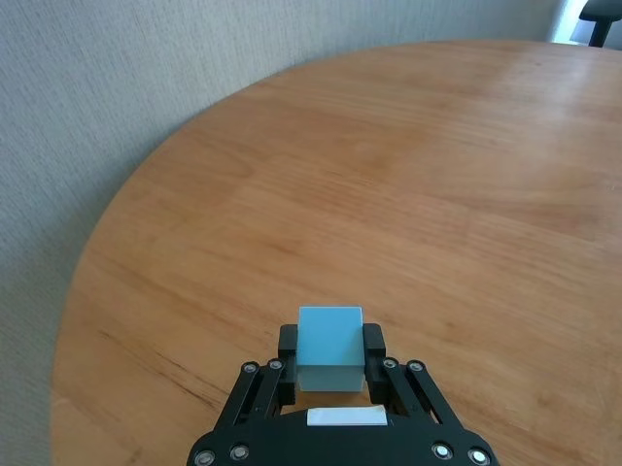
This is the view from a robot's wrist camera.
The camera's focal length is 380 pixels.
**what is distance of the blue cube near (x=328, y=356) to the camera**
6.4 inches.

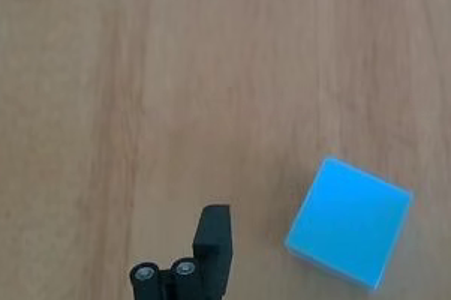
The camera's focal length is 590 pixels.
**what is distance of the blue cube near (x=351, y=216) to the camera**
7.1 inches.

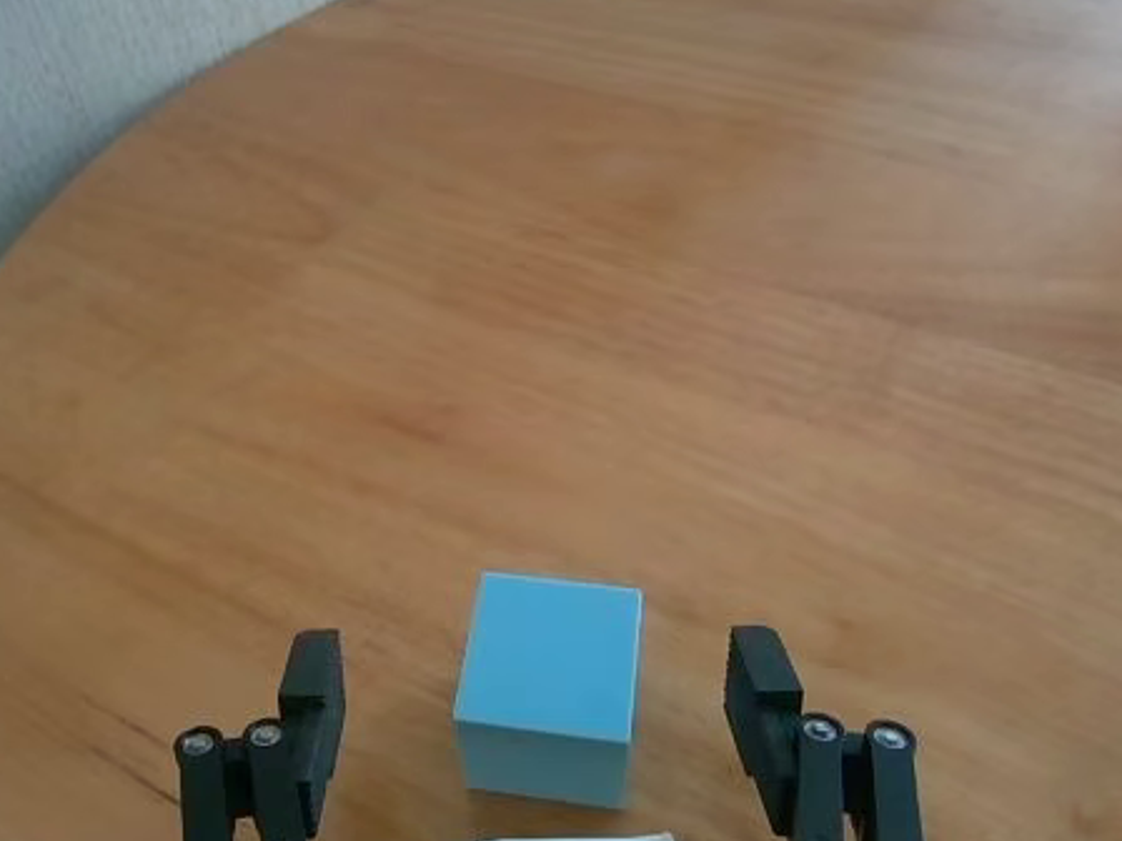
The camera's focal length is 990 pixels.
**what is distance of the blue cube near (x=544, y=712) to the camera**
6.5 inches.

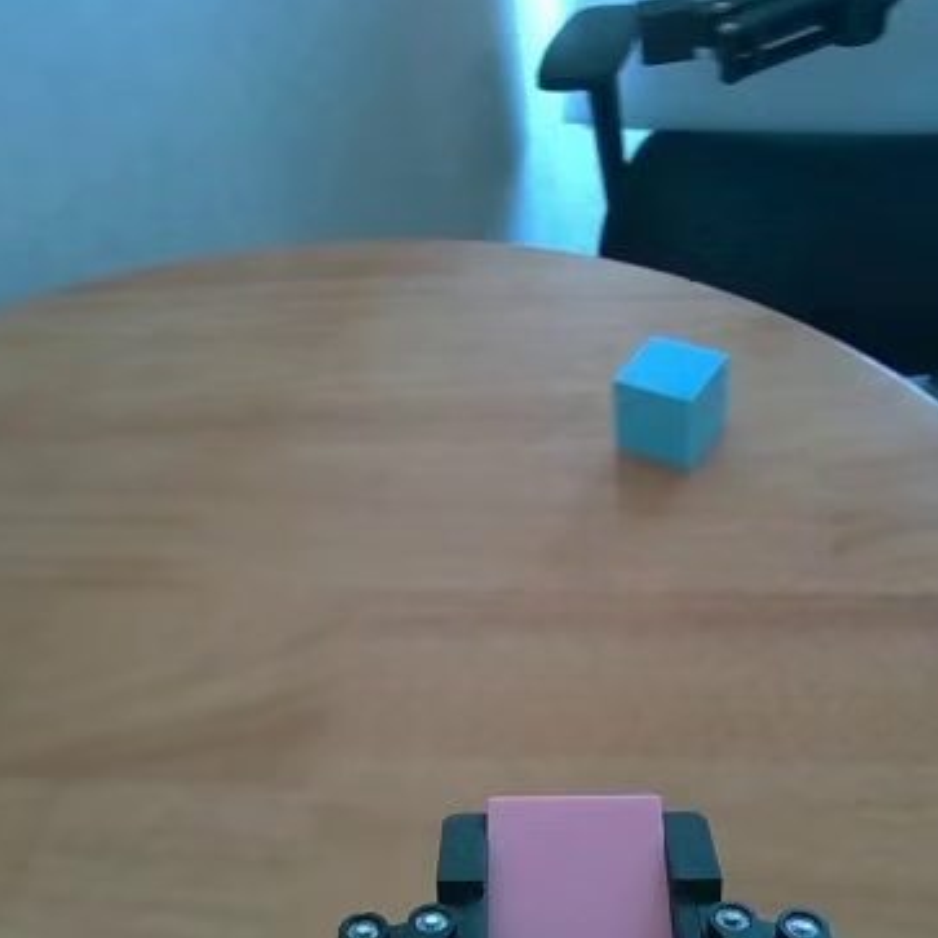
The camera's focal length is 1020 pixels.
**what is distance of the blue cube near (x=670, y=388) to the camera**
13.3 inches.

